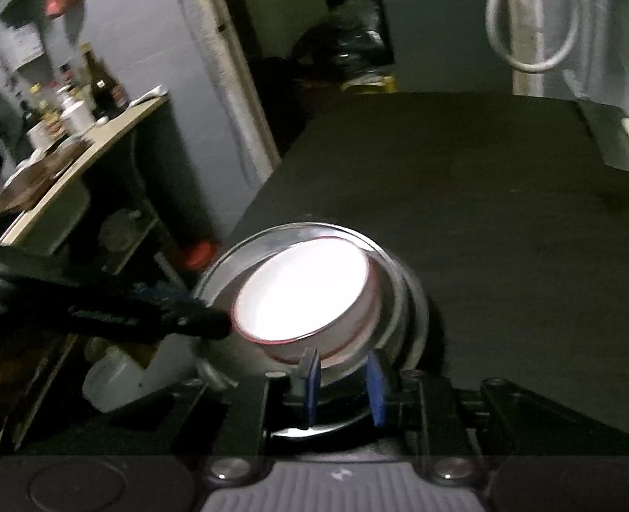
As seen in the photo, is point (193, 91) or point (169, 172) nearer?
point (193, 91)

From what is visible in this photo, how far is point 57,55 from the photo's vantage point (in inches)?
41.30

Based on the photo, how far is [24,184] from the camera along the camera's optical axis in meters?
0.869

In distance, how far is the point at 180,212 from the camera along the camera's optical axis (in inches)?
57.24

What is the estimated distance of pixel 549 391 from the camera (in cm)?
21.6

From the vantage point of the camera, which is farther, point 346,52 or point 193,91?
point 346,52

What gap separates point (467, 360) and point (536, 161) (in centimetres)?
27.7

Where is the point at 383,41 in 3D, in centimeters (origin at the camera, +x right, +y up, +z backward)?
(30.0, 97.6, -152.0)

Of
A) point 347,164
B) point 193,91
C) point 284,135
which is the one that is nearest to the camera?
point 347,164

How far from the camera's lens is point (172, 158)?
1.267 meters

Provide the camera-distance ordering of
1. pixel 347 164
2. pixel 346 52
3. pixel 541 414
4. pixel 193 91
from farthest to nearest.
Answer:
pixel 346 52 > pixel 193 91 > pixel 347 164 > pixel 541 414

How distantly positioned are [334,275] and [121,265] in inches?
45.53

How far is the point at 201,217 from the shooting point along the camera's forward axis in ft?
4.731

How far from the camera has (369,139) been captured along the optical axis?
51.3cm

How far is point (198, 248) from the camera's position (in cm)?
146.1

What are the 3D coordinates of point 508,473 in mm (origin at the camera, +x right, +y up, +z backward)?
(30, -34, -47)

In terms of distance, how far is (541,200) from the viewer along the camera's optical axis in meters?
0.341

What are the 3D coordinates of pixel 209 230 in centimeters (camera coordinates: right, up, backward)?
(-42.0, 10.1, -148.7)

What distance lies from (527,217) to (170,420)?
36.1 cm

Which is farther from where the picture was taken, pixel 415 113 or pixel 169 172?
pixel 169 172

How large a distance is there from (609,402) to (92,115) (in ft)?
4.959

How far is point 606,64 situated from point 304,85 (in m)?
1.575

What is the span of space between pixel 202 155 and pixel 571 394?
4.064 feet
